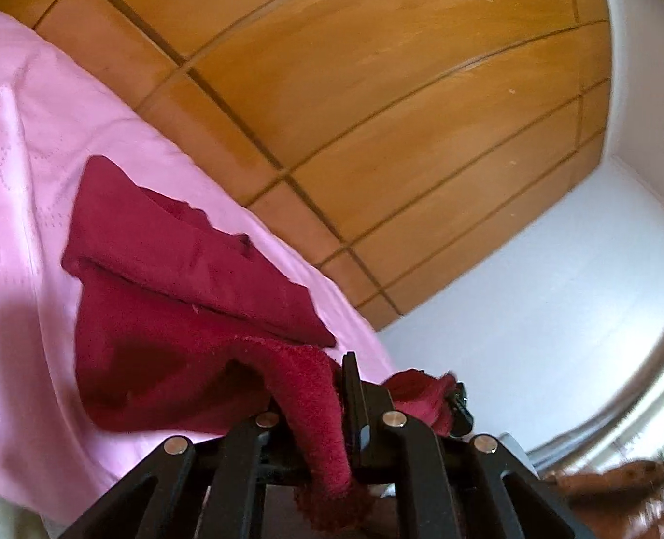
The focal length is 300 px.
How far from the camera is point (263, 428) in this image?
72mm

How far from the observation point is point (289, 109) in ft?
1.918

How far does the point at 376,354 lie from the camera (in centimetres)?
95.8

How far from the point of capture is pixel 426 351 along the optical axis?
1423 mm

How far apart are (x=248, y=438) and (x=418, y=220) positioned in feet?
3.390

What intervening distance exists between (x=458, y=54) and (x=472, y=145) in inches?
13.08

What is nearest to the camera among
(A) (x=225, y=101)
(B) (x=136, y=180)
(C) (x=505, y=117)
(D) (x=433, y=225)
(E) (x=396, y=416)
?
(E) (x=396, y=416)

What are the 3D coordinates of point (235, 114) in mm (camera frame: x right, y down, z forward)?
(-199, -330, 542)

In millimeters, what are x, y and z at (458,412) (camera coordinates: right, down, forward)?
(206, 227, 409)

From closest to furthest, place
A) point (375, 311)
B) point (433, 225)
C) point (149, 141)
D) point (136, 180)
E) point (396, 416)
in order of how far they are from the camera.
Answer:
point (396, 416) < point (136, 180) < point (149, 141) < point (433, 225) < point (375, 311)

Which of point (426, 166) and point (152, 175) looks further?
point (426, 166)

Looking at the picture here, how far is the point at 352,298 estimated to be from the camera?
3.927 ft

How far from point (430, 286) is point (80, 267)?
140.4cm

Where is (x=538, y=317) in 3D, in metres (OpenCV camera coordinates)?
(1.086, 0.231, 1.274)

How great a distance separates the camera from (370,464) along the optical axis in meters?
0.062

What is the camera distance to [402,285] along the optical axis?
1.279 meters

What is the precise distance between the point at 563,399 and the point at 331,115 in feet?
5.525

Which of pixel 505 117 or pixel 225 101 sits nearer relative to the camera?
pixel 225 101

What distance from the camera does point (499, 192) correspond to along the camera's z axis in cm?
108.9

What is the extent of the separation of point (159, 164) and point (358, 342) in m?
0.671

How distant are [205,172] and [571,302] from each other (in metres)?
1.746

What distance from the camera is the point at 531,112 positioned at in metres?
0.830

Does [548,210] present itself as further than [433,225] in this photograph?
Yes
